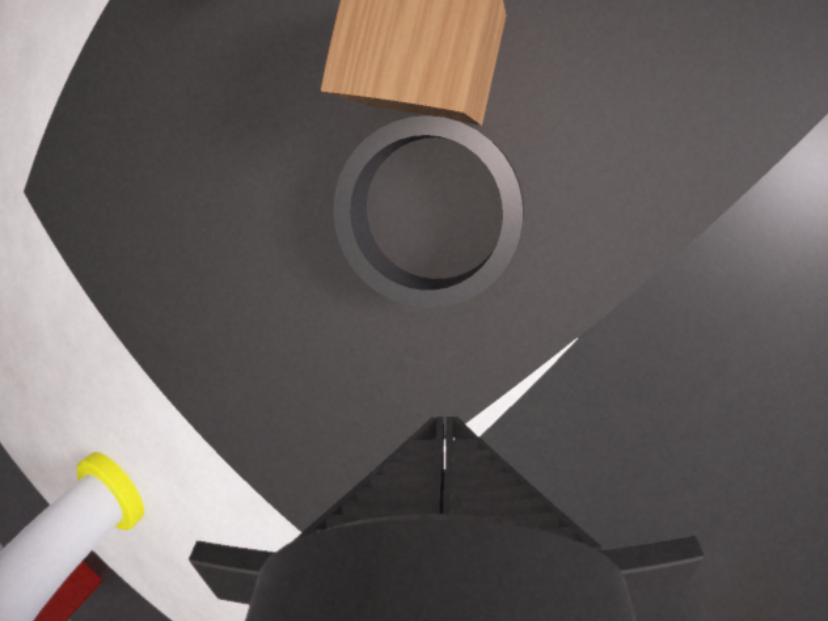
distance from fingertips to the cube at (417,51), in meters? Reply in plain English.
My estimate: 0.139 m.
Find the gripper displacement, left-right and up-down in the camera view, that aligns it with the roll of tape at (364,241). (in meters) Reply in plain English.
0.045 m to the left and 0.006 m up should do it.
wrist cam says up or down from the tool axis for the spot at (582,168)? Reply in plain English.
Nudge it up.
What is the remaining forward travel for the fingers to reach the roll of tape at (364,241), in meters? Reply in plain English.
Approximately 0.135 m.
